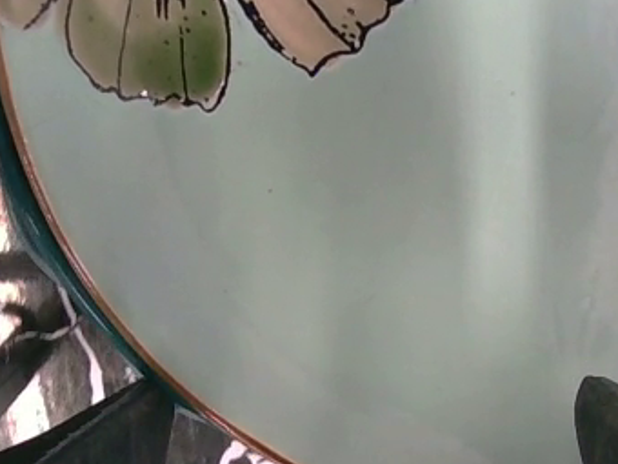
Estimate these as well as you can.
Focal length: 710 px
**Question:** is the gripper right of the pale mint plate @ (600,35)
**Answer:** No.

